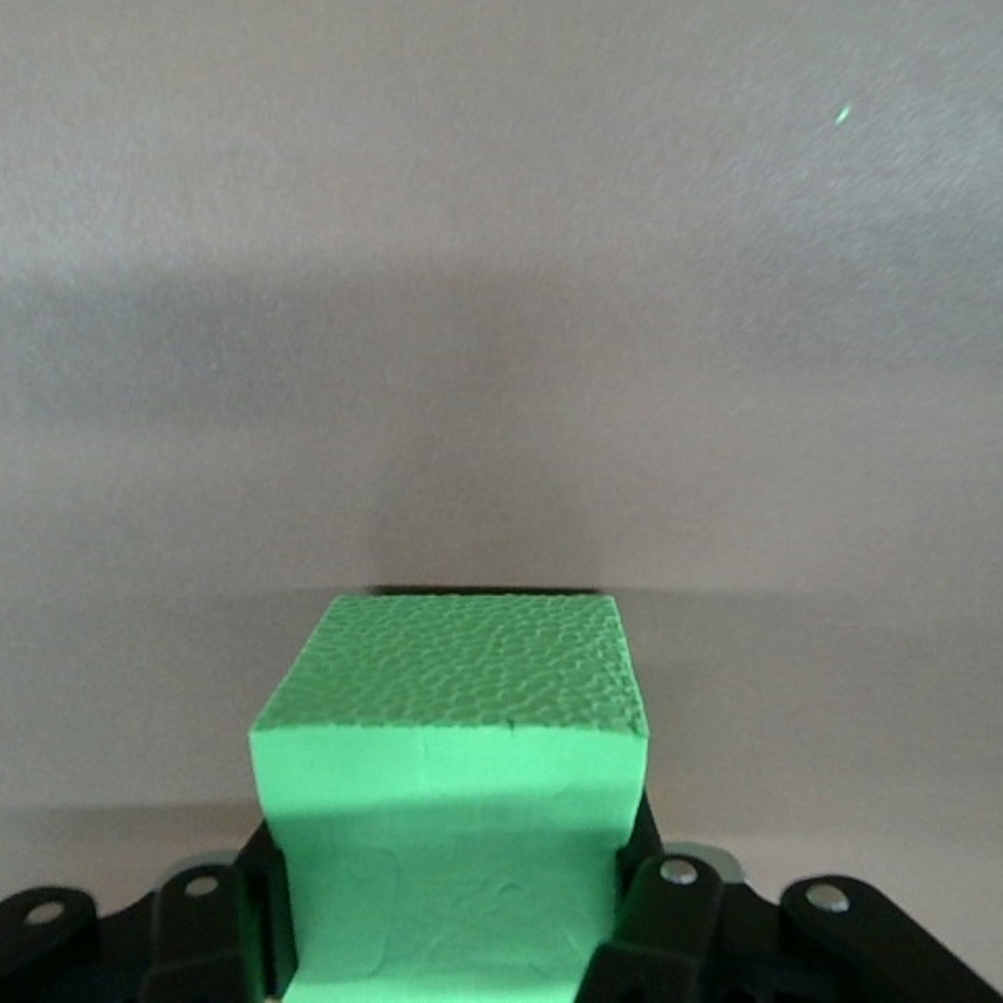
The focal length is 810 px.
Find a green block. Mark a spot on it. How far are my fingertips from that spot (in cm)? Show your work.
Where the fingertips would meet: pixel (465, 799), depth ≈ 16.4 cm
Green block: pixel (452, 742), depth ≈ 11.7 cm
Ahead = object depth - fingertip depth = 11.7 - 16.4 = -4.7 cm
Right of the fingertips ≈ 0.1 cm
Down from the fingertips ≈ -2.5 cm
Distance = √(ahead² + right² + down²) = √((-4.7)² + 0.1² + (-2.5)²) = 5.3 cm
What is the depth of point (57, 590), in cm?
18.7
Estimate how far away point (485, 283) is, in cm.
16.1
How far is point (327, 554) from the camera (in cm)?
18.0
